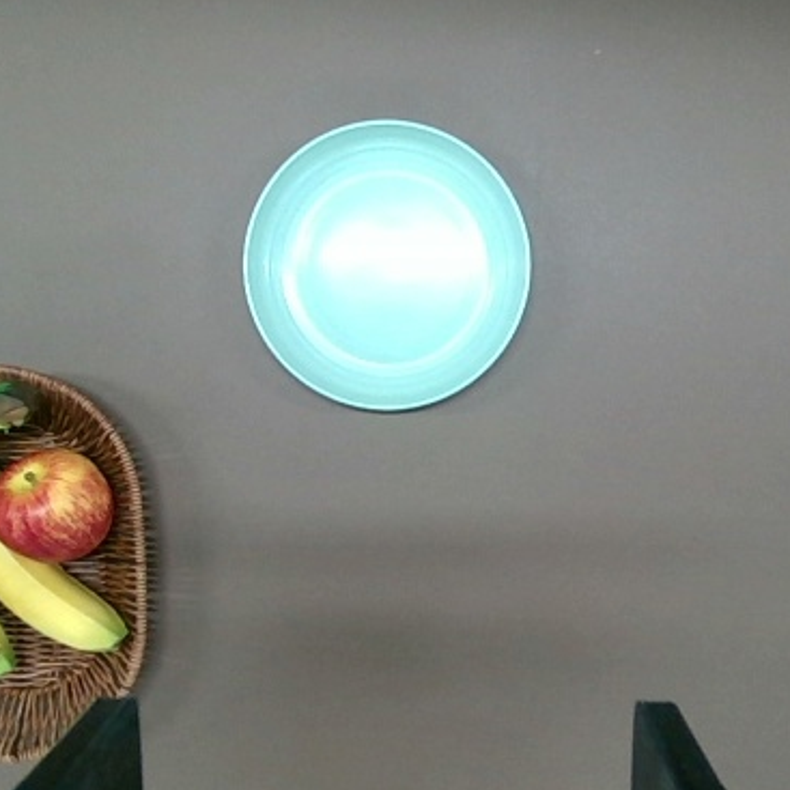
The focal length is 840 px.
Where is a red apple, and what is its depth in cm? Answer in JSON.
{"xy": [50, 502], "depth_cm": 53.3}
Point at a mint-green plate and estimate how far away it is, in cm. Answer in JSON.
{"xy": [388, 244], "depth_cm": 58.6}
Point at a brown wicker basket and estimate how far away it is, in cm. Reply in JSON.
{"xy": [11, 717], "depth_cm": 59.8}
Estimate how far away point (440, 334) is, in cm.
58.9
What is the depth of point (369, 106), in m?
0.590
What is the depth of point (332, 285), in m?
0.587
